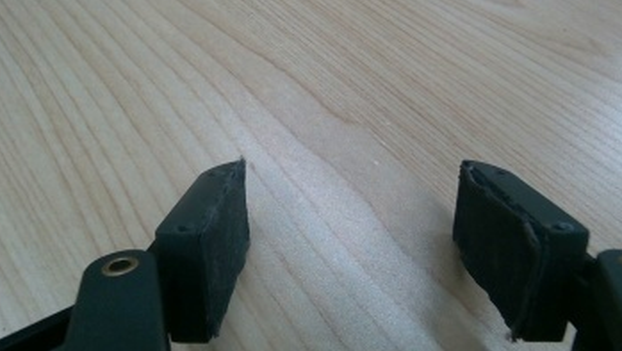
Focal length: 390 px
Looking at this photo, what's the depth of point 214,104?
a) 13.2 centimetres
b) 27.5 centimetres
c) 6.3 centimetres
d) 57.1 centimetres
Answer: a
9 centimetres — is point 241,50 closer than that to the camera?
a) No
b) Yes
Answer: a
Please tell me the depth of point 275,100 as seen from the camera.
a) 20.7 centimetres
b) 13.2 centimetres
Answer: b
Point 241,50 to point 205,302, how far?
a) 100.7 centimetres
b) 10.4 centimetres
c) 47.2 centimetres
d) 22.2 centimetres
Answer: b
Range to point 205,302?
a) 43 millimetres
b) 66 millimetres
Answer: b
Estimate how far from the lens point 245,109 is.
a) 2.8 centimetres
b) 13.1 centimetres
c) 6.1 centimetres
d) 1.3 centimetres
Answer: b
